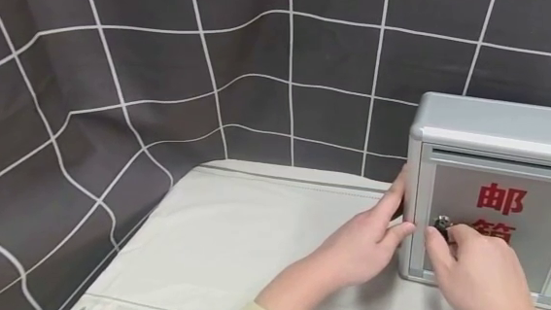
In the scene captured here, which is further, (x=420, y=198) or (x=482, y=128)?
(x=420, y=198)

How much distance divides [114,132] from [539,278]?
0.613 metres

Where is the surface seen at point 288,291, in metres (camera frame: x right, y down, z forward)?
(0.018, 0.156, 0.508)

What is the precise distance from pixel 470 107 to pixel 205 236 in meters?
0.455

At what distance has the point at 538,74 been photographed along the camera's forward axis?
20.83 inches

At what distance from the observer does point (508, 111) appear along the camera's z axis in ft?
1.502

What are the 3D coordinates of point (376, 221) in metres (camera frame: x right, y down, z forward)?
(0.117, 0.084, 0.525)

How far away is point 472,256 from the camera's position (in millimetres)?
450

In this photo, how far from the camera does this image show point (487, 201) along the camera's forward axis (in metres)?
0.484

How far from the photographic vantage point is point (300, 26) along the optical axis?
59.9 cm

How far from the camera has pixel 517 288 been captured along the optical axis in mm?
434

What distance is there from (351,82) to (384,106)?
0.067m

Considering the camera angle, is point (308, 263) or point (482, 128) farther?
point (308, 263)

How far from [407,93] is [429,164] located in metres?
0.175

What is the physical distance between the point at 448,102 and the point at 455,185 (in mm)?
104

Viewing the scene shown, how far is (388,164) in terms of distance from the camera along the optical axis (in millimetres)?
747

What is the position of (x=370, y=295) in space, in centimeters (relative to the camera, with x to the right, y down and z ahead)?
(12.9, 20.5, 62.5)

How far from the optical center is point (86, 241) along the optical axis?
0.678 meters

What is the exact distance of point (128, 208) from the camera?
746 millimetres

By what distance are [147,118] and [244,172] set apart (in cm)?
19.4
